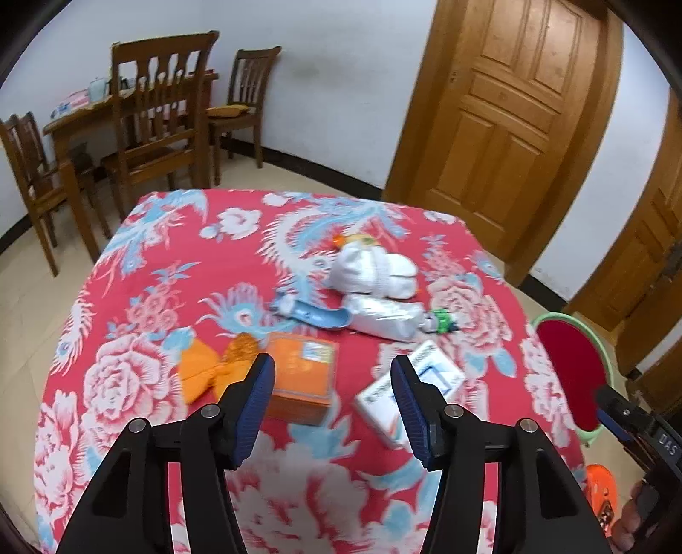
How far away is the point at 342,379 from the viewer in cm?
20.3

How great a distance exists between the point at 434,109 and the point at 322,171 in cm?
82.3

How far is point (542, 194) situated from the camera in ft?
3.549

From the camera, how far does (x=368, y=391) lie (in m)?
0.179

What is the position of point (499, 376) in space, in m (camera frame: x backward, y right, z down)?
(-0.227, 0.171, 0.088)

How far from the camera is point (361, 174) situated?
58.48 inches

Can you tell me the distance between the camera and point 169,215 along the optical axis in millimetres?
306

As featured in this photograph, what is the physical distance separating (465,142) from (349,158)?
707mm

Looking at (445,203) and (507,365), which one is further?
(445,203)

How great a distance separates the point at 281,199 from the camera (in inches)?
14.69

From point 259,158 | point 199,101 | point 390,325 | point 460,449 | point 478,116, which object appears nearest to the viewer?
point 460,449

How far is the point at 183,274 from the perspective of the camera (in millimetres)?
244

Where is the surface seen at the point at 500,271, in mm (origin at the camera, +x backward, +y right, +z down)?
(-1369, 1002, -124)

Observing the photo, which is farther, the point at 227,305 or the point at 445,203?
the point at 445,203

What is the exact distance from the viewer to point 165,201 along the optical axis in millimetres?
327

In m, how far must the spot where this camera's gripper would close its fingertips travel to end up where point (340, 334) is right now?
0.102

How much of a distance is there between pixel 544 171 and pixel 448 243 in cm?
131.0

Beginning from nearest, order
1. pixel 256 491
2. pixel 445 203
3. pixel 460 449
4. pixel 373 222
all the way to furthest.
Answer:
1. pixel 460 449
2. pixel 256 491
3. pixel 373 222
4. pixel 445 203

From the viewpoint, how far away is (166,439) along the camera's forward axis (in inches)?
2.42

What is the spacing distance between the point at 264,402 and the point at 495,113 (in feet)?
5.342

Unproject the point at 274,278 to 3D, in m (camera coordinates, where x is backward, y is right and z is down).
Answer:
(-0.264, -0.062, -0.014)

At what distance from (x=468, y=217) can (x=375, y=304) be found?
1.531 metres

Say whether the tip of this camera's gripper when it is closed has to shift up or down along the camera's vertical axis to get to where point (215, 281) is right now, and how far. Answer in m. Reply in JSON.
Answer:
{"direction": "up", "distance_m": 0.045}

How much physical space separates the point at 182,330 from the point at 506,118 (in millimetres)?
1634

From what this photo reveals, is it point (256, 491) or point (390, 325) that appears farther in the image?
point (390, 325)

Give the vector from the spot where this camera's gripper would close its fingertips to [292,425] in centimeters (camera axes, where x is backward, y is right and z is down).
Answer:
(-3.9, -3.0, 6.1)

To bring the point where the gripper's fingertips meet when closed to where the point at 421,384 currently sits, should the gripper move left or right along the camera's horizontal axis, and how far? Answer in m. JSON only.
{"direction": "right", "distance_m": 0.033}
